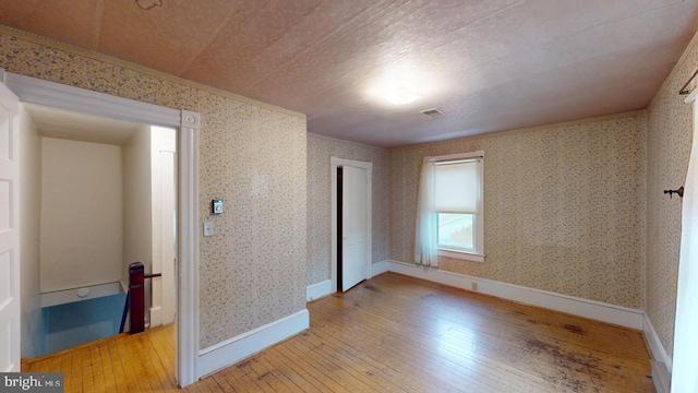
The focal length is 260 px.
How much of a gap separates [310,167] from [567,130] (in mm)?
3401

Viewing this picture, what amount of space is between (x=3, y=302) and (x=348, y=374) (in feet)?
7.24

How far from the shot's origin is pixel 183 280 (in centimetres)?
211

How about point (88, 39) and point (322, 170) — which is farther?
point (322, 170)

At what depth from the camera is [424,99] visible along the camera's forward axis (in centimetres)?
253

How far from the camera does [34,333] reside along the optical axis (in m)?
3.18

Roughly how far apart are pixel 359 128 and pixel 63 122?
3.78 meters

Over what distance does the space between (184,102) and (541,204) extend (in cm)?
426

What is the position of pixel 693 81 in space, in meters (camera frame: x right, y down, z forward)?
(2.02, -0.67, 1.55)

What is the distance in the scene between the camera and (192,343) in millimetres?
2143

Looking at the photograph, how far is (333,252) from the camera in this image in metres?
4.14

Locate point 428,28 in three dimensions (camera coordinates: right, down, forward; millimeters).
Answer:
(432, -914, 1442)

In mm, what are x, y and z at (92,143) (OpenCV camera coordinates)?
(-4444, -915, 4570)

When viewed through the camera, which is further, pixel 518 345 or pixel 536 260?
pixel 536 260

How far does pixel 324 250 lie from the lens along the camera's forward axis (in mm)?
4086

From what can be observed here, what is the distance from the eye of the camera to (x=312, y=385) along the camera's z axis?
212 centimetres

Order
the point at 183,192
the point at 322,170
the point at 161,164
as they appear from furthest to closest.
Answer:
the point at 322,170
the point at 161,164
the point at 183,192

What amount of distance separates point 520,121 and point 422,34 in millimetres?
2495

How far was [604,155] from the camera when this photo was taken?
3.11 metres

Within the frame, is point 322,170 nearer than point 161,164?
No

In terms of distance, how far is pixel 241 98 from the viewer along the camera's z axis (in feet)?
8.05

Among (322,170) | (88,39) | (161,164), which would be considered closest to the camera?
(88,39)

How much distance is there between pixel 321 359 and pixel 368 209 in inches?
107
